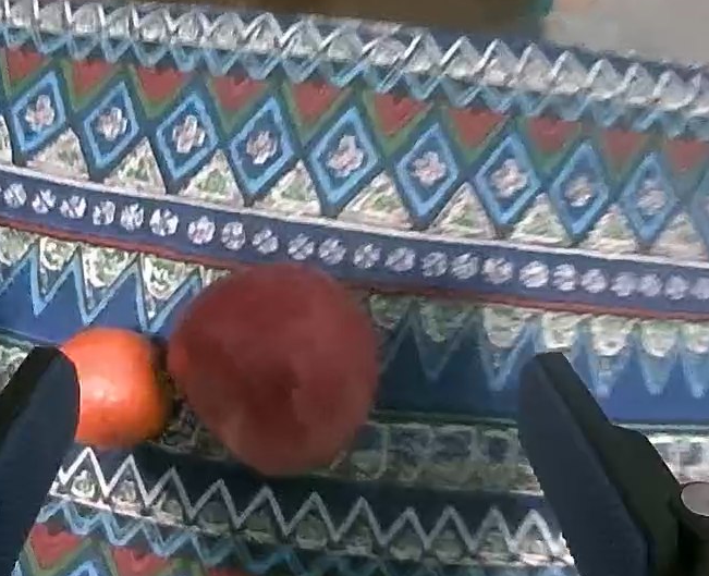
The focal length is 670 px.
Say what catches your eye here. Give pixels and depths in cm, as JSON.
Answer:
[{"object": "dark red apple", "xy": [279, 366], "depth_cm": 20.6}, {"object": "small orange fruit", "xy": [115, 388], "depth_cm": 22.0}]

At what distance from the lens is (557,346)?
0.28 meters

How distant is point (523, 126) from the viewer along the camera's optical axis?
29.0 centimetres

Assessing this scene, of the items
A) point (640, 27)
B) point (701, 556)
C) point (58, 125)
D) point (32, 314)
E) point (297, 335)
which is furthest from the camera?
point (640, 27)

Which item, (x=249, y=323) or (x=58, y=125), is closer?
(x=249, y=323)

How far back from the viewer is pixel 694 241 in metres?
0.29

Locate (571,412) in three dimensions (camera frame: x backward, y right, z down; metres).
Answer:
(-0.102, 0.034, 0.020)

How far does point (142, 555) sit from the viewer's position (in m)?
0.24

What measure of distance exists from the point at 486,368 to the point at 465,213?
0.07 meters

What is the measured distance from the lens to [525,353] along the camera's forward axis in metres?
0.28

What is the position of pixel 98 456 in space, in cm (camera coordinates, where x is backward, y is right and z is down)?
(-24.7, -9.9, 6.9)

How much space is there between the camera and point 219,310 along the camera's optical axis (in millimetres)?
217

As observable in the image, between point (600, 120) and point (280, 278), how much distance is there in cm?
17.3

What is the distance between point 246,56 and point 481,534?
0.23 metres

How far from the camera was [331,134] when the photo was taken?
28.3cm

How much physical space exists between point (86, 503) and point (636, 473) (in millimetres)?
218

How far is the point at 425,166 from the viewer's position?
28.8 centimetres

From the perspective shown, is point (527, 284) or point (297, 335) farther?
point (527, 284)
